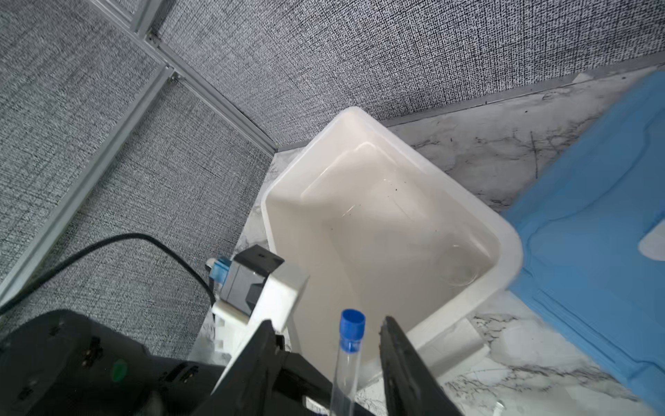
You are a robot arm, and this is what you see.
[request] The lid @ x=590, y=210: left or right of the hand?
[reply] right
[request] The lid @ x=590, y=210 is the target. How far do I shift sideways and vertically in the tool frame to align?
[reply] right 320 millimetres / down 47 millimetres
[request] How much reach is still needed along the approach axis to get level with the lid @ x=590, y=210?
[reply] 176 millimetres
